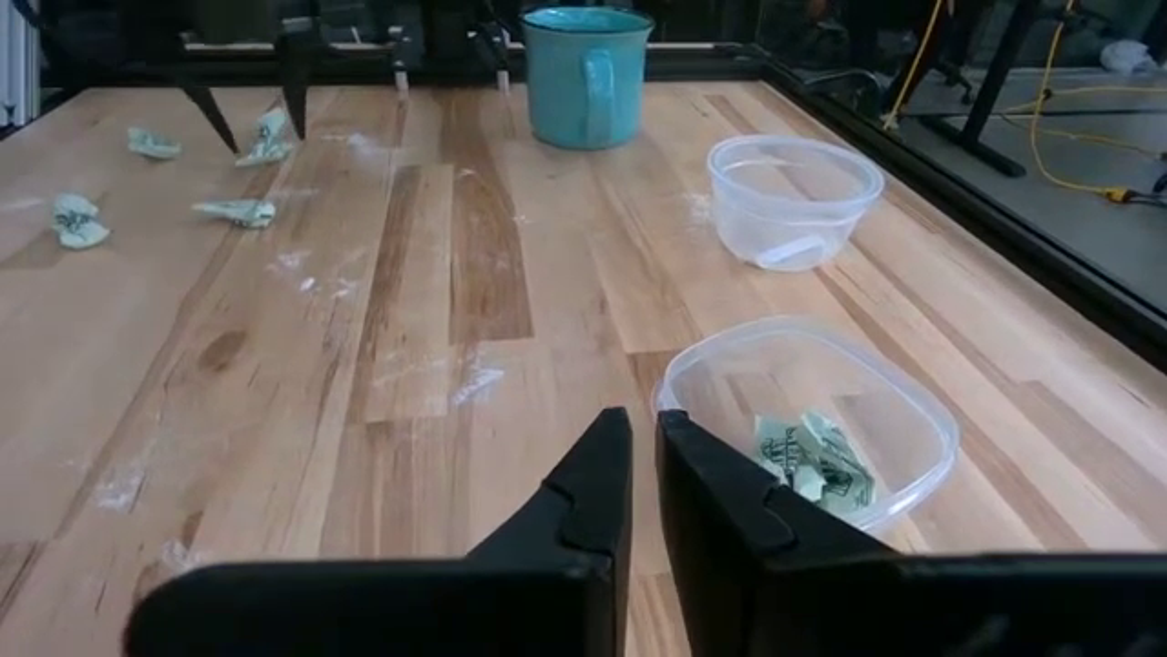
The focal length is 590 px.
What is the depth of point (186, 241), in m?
0.367
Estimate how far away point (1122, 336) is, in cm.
32.4
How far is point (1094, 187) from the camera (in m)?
2.412
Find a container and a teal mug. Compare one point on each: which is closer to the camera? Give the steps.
Container: pixel (775, 367), depth ≈ 29.7 cm
Teal mug: pixel (586, 39), depth ≈ 44.9 cm
Compare the depths: 29.7 < 44.9
Closer: container
